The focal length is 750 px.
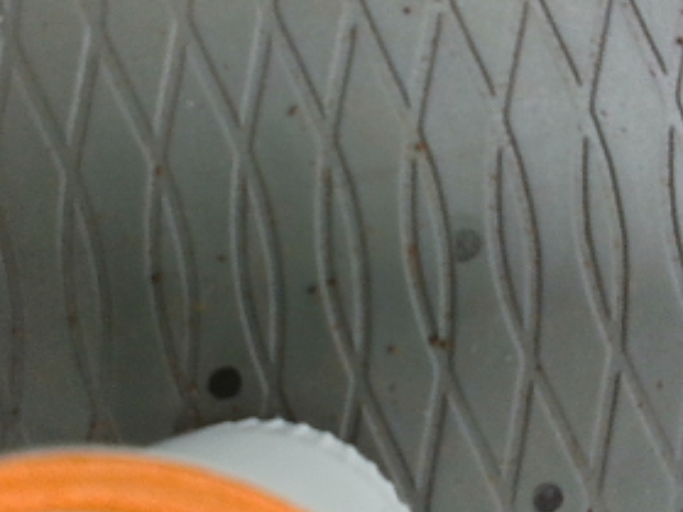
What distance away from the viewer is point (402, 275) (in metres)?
0.086

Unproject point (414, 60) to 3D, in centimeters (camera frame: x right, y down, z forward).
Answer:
(0.9, -2.3, 8.7)

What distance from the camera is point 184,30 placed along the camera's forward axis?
86 mm

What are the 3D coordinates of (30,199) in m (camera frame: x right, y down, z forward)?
(-0.035, -0.006, 0.085)

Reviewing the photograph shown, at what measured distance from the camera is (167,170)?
8.6cm

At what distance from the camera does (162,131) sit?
0.086 metres

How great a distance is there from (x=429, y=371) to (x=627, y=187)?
0.031m

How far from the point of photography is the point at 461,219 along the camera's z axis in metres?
0.087

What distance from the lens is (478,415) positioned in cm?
8.6

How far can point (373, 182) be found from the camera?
0.284 feet

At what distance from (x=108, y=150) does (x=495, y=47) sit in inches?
1.81

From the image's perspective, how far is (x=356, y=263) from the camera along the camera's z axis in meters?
0.086

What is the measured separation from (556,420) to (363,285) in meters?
0.027

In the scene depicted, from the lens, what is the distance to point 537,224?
3.42 inches

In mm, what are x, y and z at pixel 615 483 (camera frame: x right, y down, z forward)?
(31, 26, 87)

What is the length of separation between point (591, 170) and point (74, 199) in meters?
0.059
